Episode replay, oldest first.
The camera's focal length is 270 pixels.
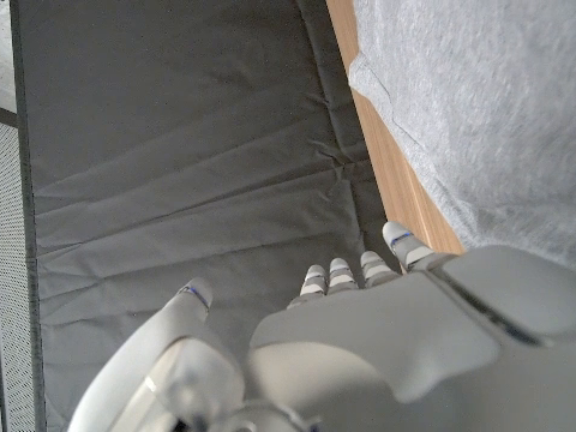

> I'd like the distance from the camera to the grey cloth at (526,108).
12.7 centimeters
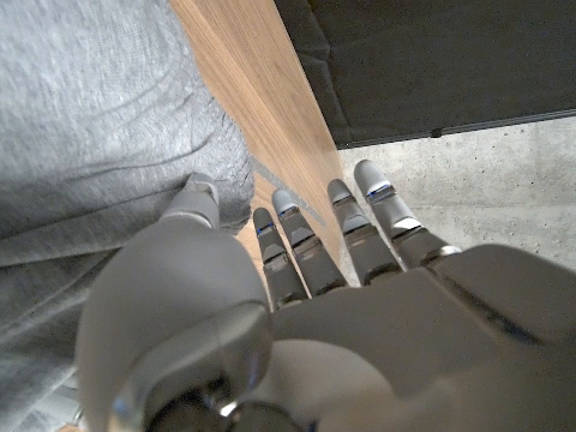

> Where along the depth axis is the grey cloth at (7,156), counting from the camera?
7.9 centimeters
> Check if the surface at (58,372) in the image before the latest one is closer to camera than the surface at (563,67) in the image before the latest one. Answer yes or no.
no
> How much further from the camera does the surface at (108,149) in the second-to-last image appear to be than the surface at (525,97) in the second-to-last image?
47.5 centimeters
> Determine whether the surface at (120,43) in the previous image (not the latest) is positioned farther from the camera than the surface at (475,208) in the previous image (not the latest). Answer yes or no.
yes
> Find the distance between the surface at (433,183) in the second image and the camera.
90.9 centimeters
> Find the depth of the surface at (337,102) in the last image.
68.7 centimeters
